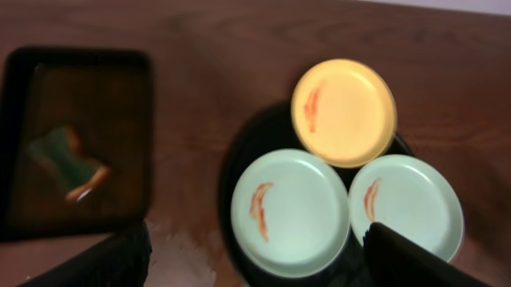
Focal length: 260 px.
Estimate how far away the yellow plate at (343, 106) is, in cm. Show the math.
True size ~ 18.3 cm
Edge pixels: (319, 64), (368, 161)
Apparent size = sqrt((368 - 319)**2 + (161 - 64)**2) = 109 px
Depth = focal length * true size / apparent size = 260 * 18.3 / 109 = 43.7 cm
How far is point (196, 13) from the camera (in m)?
0.484
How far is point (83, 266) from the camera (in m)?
0.062
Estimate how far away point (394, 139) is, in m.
0.468
